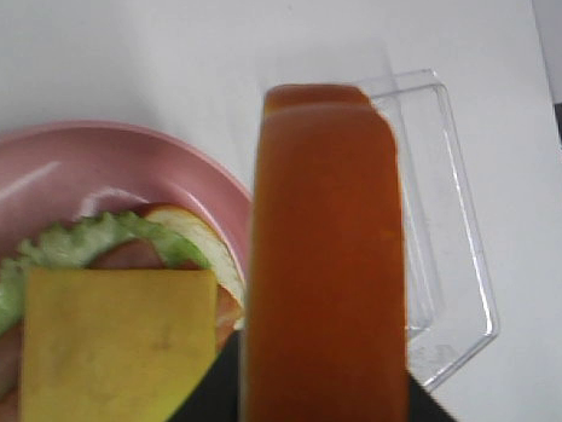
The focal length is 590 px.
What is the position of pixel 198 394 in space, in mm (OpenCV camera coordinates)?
(-12, 28, 91)

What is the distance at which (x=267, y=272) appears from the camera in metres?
0.068

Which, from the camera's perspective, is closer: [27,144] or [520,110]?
[27,144]

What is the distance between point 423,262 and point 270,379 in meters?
0.407

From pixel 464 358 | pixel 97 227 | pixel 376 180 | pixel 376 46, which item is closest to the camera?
pixel 376 180

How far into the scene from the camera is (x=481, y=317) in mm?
434

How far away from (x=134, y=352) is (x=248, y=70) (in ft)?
0.605

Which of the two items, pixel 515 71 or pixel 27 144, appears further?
pixel 515 71

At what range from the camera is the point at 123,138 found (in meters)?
0.274

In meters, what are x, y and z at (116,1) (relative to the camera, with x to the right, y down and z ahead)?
(-0.084, -0.107, 0.311)

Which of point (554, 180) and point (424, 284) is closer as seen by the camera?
point (424, 284)

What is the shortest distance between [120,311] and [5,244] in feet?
0.182

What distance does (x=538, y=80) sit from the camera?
0.622 m

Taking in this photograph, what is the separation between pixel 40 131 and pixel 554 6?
0.567 m

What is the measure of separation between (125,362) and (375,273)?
0.207 metres

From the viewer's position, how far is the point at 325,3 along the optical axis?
1.357 ft

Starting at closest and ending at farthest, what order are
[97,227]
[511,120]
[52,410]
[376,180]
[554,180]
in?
1. [376,180]
2. [52,410]
3. [97,227]
4. [511,120]
5. [554,180]

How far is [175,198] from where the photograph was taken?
0.305 metres

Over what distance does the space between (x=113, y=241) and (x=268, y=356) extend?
209 mm

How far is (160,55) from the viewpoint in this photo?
1.060 feet

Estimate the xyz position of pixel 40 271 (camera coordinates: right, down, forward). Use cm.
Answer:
(-9.5, 2.4, 24.0)

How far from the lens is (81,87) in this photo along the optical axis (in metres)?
0.293

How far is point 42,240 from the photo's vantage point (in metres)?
0.248
